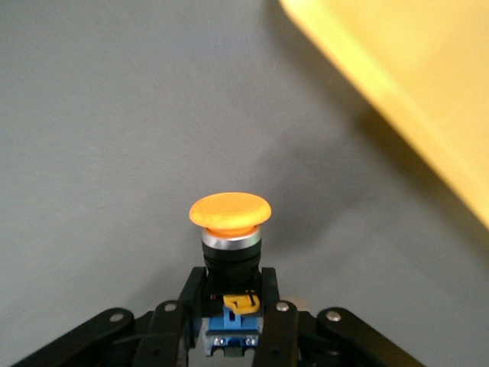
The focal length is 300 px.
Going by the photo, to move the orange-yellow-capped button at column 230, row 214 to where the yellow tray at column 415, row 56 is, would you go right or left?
right

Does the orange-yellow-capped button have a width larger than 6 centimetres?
no

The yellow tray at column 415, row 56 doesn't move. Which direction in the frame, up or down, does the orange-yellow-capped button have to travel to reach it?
up

